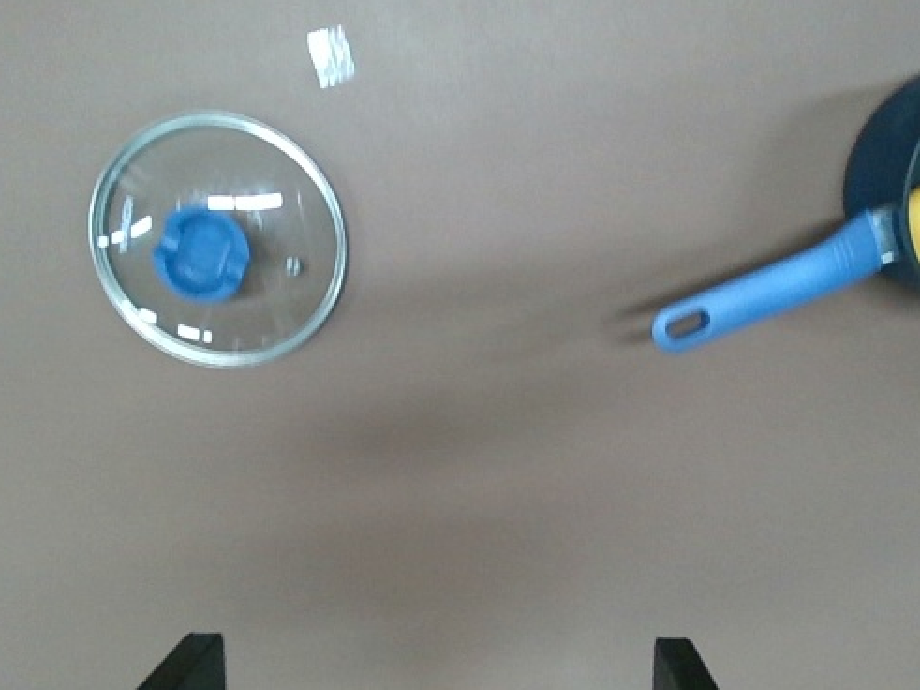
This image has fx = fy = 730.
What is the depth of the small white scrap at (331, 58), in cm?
44.3
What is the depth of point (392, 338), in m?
0.53
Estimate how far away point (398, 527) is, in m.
0.57
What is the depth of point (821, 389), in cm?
56.4
